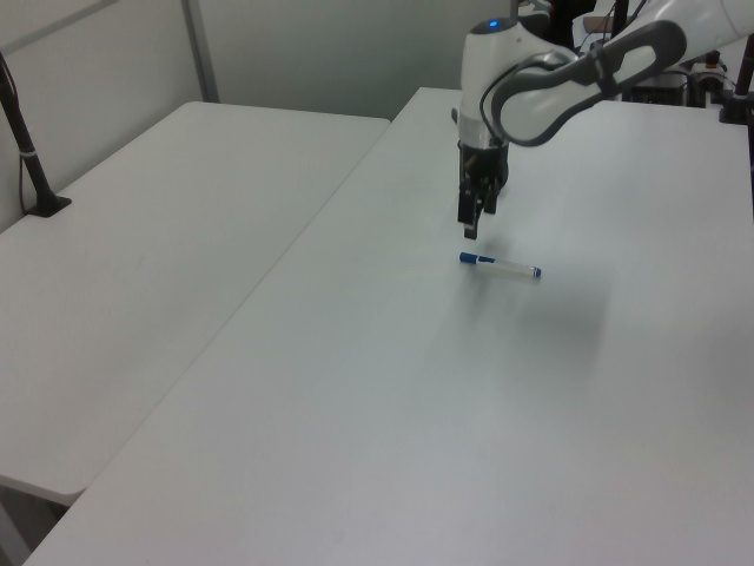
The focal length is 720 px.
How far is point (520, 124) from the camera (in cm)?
97.2
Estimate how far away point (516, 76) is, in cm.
98.2
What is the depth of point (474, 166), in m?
1.15
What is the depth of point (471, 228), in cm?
120.4
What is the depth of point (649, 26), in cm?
87.4
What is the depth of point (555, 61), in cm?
100.7
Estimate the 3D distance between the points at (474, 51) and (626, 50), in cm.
23.0
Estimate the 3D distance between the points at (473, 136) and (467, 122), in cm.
2.4
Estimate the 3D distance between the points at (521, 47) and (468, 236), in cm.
32.4
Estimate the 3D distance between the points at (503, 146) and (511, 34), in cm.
18.4
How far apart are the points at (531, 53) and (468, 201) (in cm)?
24.7
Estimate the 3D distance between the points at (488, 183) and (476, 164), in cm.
5.1
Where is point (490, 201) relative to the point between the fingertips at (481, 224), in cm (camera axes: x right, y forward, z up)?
1.9, 1.4, 4.3
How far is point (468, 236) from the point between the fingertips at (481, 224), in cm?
5.5
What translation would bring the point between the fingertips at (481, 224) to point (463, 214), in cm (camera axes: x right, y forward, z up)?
-4.0, -7.4, 1.1
